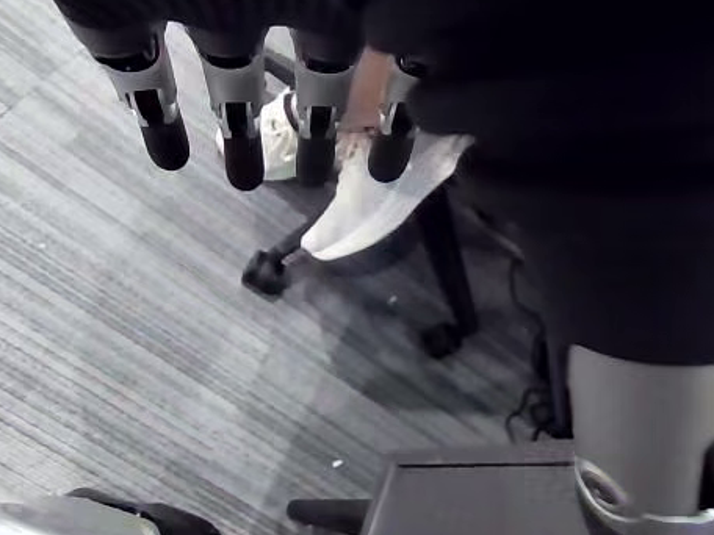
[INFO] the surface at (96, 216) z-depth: 0.603 m
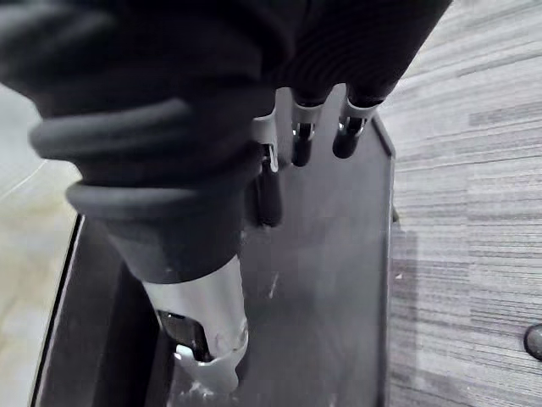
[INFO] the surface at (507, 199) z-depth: 0.505 m
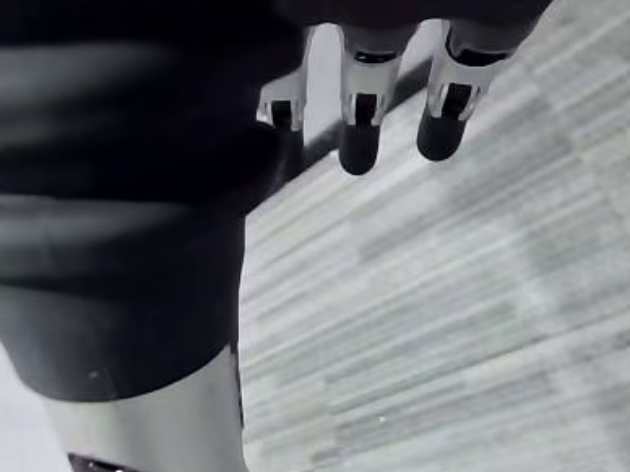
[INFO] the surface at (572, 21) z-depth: 0.699 m
